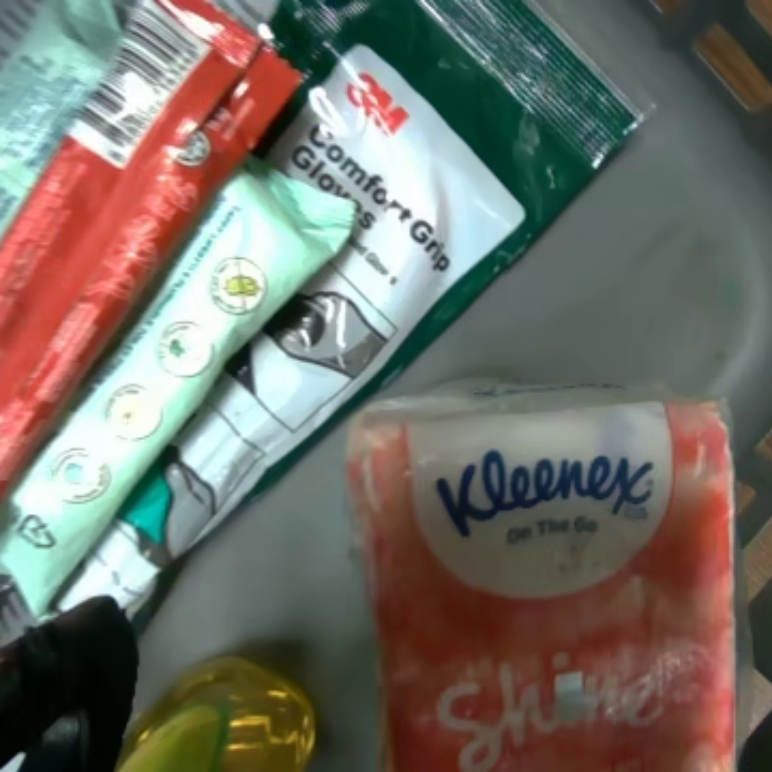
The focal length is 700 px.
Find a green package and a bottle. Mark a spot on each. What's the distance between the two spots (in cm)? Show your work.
Green package: at (275, 226), depth ≈ 15.8 cm
Bottle: at (232, 719), depth ≈ 17.0 cm
Offset in the image plane ≈ 11.9 cm
Depth offset = 17.0 - 15.8 = 1.2 cm
Distance = √(offset in the image plane² + depth offset²) = √(11.9² + 1.2²) = 12.0 cm
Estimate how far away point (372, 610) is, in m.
0.092
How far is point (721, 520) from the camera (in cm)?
9.8
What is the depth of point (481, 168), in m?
0.180
